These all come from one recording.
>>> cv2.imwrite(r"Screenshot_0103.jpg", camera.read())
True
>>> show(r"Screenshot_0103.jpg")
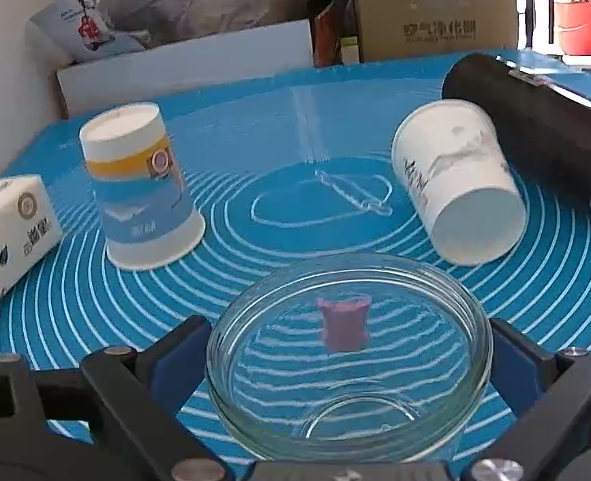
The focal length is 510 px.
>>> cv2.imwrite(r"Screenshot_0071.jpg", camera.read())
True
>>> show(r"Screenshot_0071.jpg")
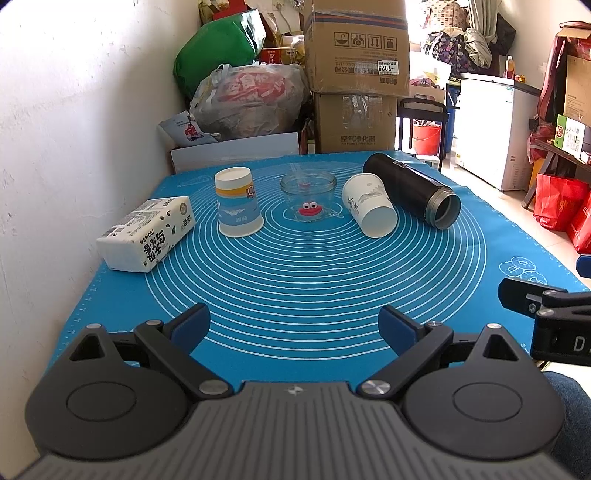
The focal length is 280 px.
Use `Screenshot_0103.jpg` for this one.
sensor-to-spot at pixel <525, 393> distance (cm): 11.0
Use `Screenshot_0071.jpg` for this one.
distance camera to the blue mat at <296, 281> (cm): 29.5
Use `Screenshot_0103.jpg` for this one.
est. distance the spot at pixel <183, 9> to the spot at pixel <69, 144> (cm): 23.3
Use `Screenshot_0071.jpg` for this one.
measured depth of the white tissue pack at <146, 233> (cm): 30.2
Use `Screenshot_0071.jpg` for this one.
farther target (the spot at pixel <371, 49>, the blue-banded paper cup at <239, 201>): spot at pixel <371, 49>
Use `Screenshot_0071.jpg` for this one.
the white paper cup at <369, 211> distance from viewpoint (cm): 33.0
